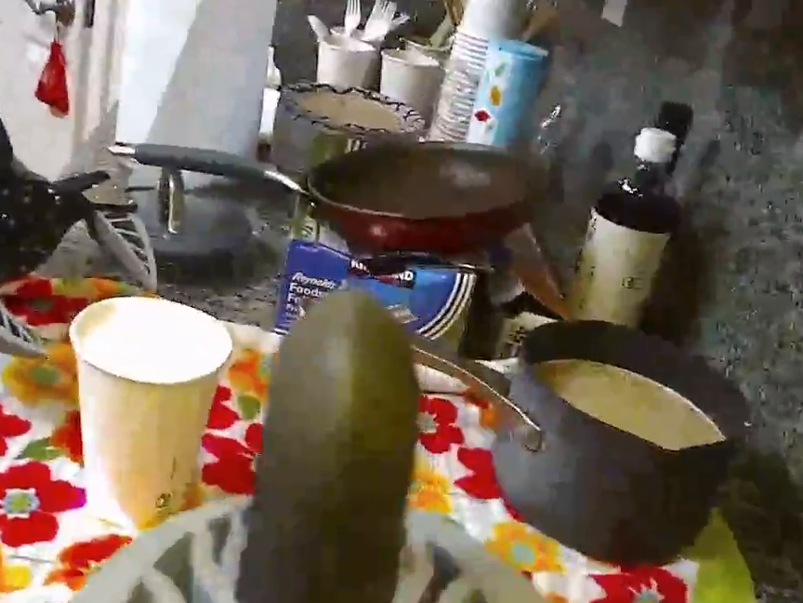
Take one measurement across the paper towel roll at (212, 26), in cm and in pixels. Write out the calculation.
True size ≈ 15.5 cm
Opposite edges: (125, 16), (270, 33)
Apparent size = sqrt((270 - 125)^2 + (33 - 16)^2) = 146 px
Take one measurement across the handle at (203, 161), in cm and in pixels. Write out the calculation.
True size ≈ 17.3 cm
Opposite edges: (111, 145), (297, 179)
Apparent size = sqrt((297 - 111)^2 + (179 - 145)^2) = 189 px
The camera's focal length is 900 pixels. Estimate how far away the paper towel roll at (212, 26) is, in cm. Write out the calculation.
Distance from the camera = focal length * true size / apparent size = 900 * 15.5 / 146 = 95.5 cm
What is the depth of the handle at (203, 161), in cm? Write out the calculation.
Distance from the camera = focal length * true size / apparent size = 900 * 17.3 / 189 = 82.4 cm
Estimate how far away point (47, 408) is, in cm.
59.2
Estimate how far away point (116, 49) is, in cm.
168.2
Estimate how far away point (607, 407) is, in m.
0.60
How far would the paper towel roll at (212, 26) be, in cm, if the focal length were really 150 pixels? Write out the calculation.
Distance from the camera = focal length * true size / apparent size = 150 * 15.5 / 146 = 15.9 cm
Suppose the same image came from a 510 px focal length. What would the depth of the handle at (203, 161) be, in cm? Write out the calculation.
Distance from the camera = focal length * true size / apparent size = 510 * 17.3 / 189 = 46.7 cm
